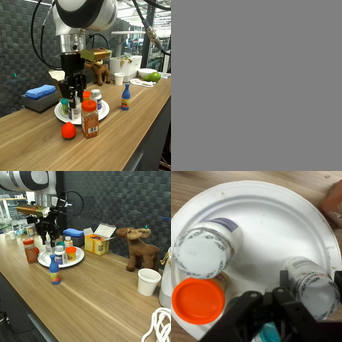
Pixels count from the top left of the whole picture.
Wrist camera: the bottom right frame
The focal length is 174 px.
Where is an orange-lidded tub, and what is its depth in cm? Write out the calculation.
Position in the image: (198, 300)
Edge pixels: (171, 300), (224, 303)
Span in the image = √((224 − 171)² + (303 − 300)²) = 53 px
Real span ≈ 5.1 cm
Distance from the camera = focal length × real span ÷ span in the image = 174 × 5.1 ÷ 53 = 16.7 cm
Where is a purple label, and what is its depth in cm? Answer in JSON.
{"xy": [201, 254], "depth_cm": 13.2}
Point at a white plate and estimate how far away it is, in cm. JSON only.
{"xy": [251, 186], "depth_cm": 18.4}
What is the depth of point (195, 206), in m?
0.186
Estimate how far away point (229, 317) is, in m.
0.096
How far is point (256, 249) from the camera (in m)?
0.220
